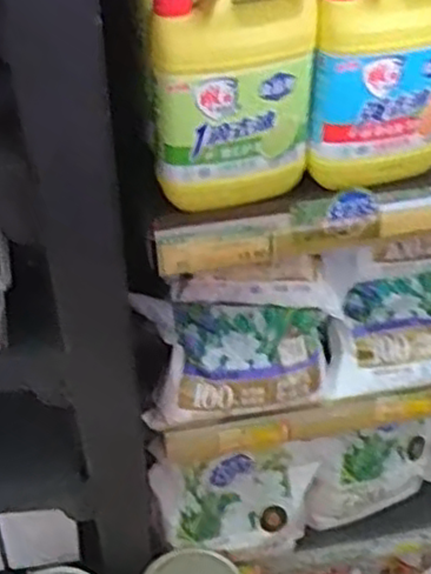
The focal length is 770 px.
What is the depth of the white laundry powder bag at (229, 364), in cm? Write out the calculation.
Opposite edges: (128, 298), (330, 298)
True size ~ 24.0 cm
Size in pixels = 330 - 128 = 202 px
Distance from the camera = focal length * true size / size in pixels = 770 * 24.0 / 202 = 91.5 cm
